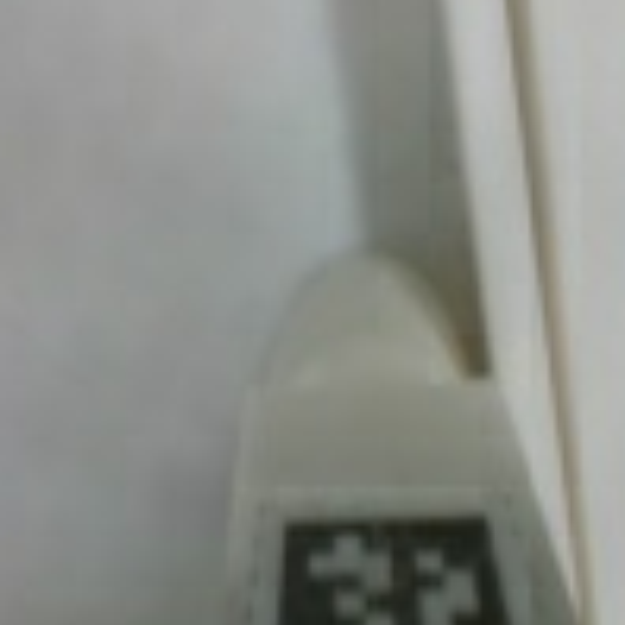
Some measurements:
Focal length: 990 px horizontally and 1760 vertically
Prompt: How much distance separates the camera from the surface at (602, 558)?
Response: About 0.125 m.

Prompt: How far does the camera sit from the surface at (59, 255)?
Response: About 0.146 m.

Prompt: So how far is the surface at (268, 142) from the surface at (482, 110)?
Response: About 0.036 m.

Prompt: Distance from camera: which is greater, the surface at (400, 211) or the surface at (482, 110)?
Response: The surface at (400, 211).

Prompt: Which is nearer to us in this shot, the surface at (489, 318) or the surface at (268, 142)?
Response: The surface at (489, 318).

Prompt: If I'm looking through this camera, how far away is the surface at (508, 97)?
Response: About 0.118 m.

